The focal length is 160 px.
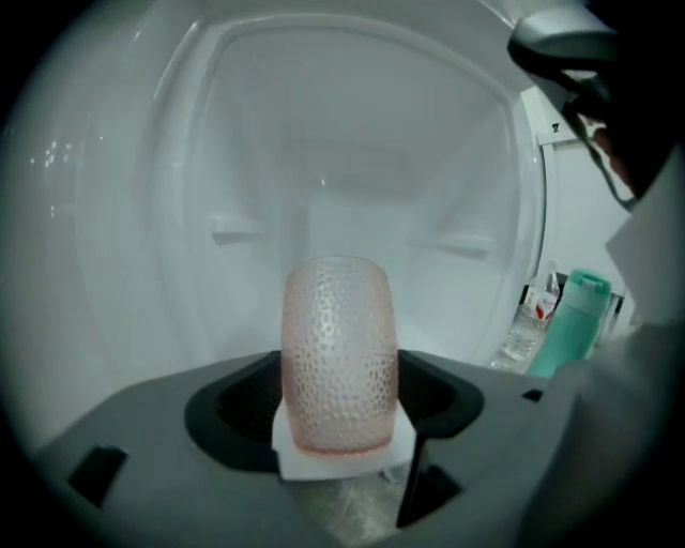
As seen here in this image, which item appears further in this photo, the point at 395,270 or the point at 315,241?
the point at 395,270

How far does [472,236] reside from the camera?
15.9 centimetres

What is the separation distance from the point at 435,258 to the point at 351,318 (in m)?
0.191

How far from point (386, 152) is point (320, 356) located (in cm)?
25.9

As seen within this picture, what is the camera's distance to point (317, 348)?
72mm

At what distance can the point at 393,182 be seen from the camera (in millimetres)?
213

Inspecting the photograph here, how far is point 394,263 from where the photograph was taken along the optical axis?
25.3 cm

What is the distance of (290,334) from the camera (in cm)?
7.9

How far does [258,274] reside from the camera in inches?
8.14

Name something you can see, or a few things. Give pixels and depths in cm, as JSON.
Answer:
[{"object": "pink dimpled cup", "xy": [339, 354], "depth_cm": 7.1}]

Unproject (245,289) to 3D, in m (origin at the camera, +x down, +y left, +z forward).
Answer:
(0.020, 0.131, 0.201)

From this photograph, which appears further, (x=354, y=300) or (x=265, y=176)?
(x=265, y=176)

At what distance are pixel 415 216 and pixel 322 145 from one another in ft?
0.553

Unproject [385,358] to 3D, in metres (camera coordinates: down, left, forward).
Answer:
(0.043, -0.023, 0.077)

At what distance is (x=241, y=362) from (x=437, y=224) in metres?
0.252

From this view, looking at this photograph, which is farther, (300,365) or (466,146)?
(466,146)

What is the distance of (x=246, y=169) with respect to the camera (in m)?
0.158

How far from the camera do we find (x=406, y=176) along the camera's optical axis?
0.209 m
